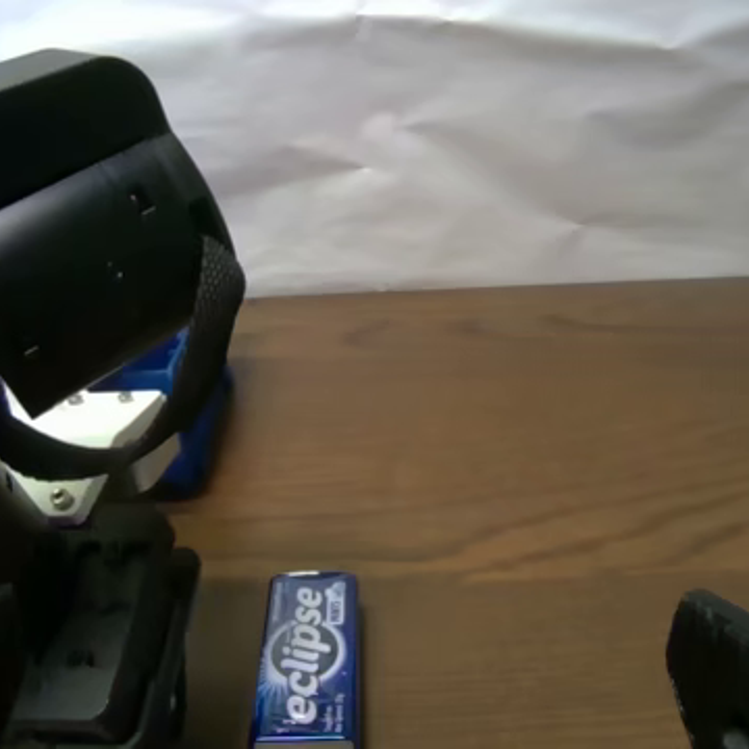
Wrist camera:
**What is the depth gap between the gripper fingertips and the dark blue candy pack @ (x=306, y=698), along the approach direction only? Round it.**
approximately 0.09 metres

**Find how much the dark blue candy pack @ (x=306, y=698) is above or below the end effector axis, per the wrist camera. Round it.**
0.14 metres down

**To center the gripper on the dark blue candy pack @ (x=306, y=698), go left or right?**
left

